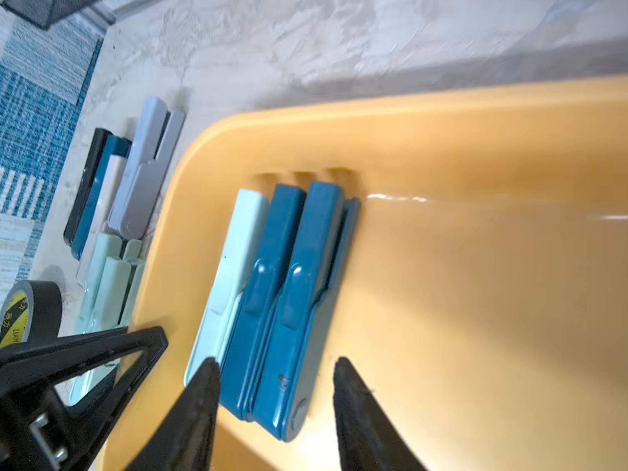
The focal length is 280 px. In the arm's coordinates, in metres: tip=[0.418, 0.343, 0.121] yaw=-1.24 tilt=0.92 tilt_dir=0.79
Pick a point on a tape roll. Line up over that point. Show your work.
Tape roll: at (28, 314)
Where the gripper would land: (354, 354)
Offset right in the image ≈ -0.393 m
Offset up in the image ≈ 0.023 m
Image right, in the arm's axes = (cos(yaw), sin(yaw)) = (cos(-1.24), sin(-1.24)) = (0.325, -0.946)
Image up, in the arm's axes = (-sin(yaw), cos(yaw)) = (0.946, 0.325)
Move = offset right × image right + offset up × image up = -0.393 × (0.325, -0.946) + 0.023 × (0.946, 0.325) = (-0.106, 0.379) m
Goal = tip + move = (0.418, 0.343) + (-0.106, 0.379) = (0.312, 0.722) m
Length of the move = √((-0.106)² + 0.379²) = 0.394 m
Lined up before the move (within 0.02 m)? 0.394 ≥ 0.02, so no
